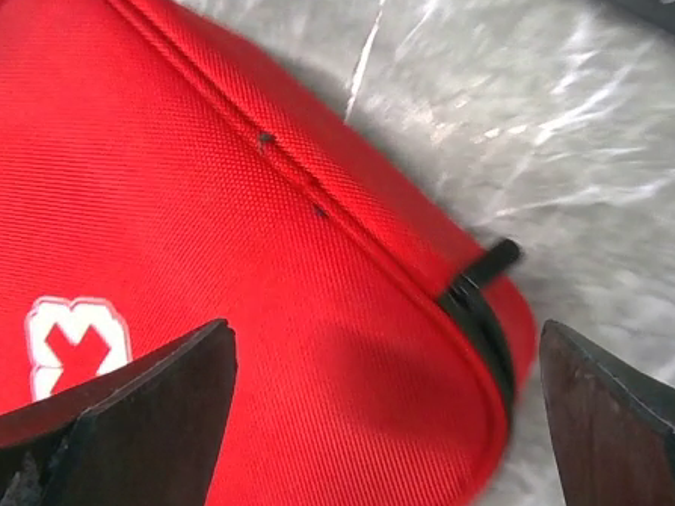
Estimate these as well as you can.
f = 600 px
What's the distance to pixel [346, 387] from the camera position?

19.2 centimeters

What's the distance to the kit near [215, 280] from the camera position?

20.3 centimeters

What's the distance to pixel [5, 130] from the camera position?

23.6 centimeters

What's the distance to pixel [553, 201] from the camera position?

25.1 centimeters

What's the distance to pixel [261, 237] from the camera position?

19.6 centimeters

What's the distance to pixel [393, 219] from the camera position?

18.6 centimeters

